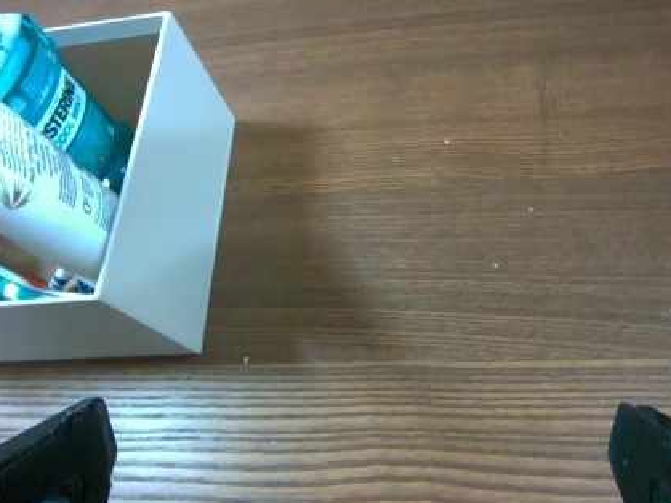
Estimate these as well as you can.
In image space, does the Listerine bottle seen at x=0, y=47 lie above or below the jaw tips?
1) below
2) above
2
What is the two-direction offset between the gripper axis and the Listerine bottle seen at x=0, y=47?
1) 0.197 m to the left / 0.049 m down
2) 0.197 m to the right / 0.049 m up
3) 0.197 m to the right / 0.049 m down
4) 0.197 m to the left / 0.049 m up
4
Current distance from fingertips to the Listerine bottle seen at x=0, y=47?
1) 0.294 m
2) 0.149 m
1
